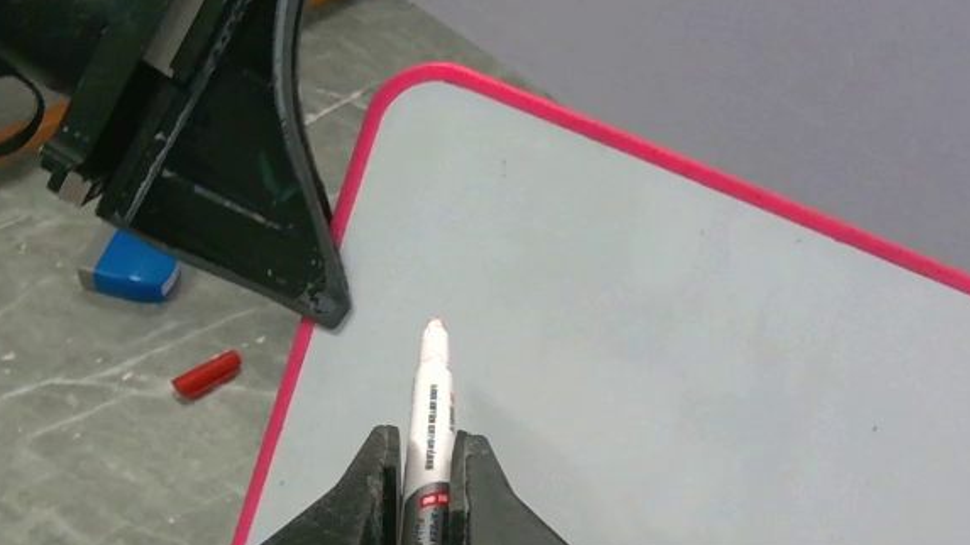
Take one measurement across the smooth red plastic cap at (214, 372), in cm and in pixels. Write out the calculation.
Physical span ≈ 4.0 cm
Opposite edges: (178, 392), (239, 360)
Span in pixels = sqrt((239 - 178)^2 + (392 - 360)^2) = 69 px
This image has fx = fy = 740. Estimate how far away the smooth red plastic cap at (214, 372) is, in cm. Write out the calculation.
Distance from the camera = focal length * physical span / span in pixels = 740 * 4.0 / 69 = 42.9 cm
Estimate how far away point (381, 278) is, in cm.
26.3
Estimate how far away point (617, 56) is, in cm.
63.3
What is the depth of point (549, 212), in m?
0.253
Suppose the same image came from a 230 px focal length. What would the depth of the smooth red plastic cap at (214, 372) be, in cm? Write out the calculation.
Distance from the camera = focal length * physical span / span in pixels = 230 * 4.0 / 69 = 13.3 cm
